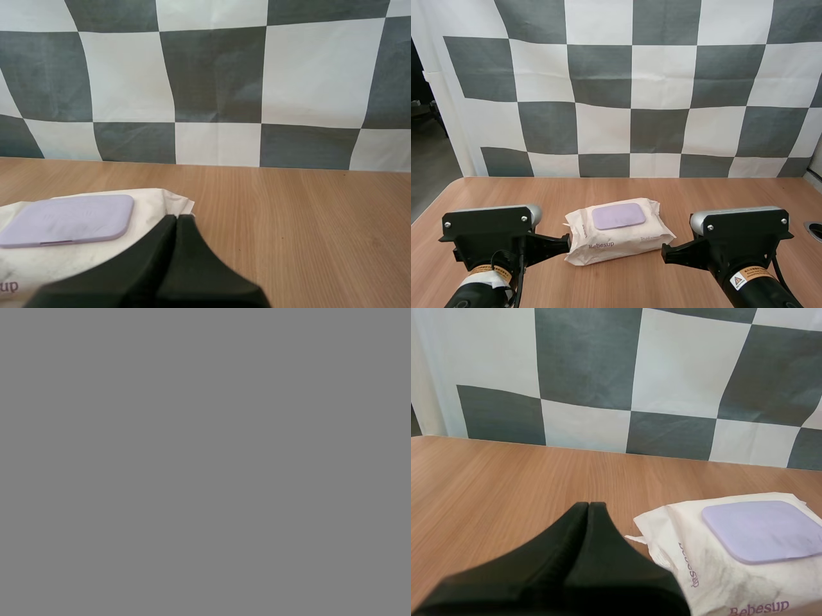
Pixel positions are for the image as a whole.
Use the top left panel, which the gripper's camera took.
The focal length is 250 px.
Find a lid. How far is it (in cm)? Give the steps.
Pixel: (67, 220)
Endpoints: (7, 226), (131, 215)
Span in the image = sqrt((131 - 7)**2 + (226 - 215)**2) = 124 px
Physical span ~ 11.2 cm
Depth = focal length * physical span / span in the image = 250 * 11.2 / 124 = 22.6 cm
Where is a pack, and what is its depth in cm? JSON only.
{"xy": [97, 238], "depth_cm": 21.2}
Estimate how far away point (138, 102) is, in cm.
44.8
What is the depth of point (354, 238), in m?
0.301
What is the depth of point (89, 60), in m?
0.425
